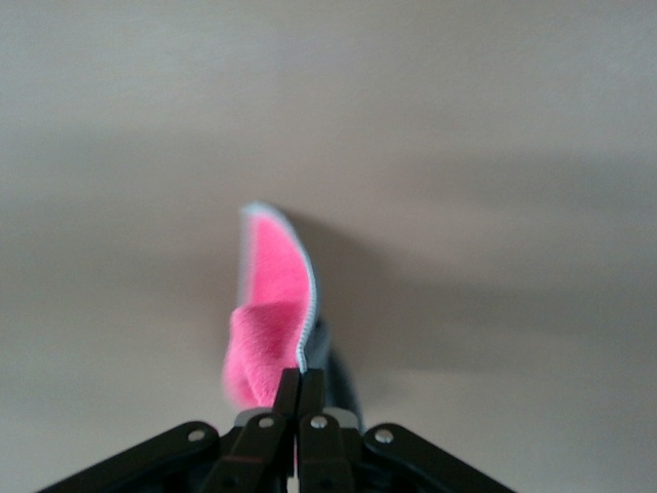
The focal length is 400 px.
the towel seen at (270, 307) distance from viewpoint: 240 millimeters
direct distance point (520, 333)–the towel seen at (270, 307): 179 millimeters
camera depth of point (3, 191): 298 millimeters
farther target (point (341, 206), point (187, 335)): Point (187, 335)
point (461, 457) z distance from camera: 319 millimeters
depth at point (561, 376): 288 millimeters
point (27, 148) camera range: 285 millimeters
point (520, 333) z distance from camera: 282 millimeters
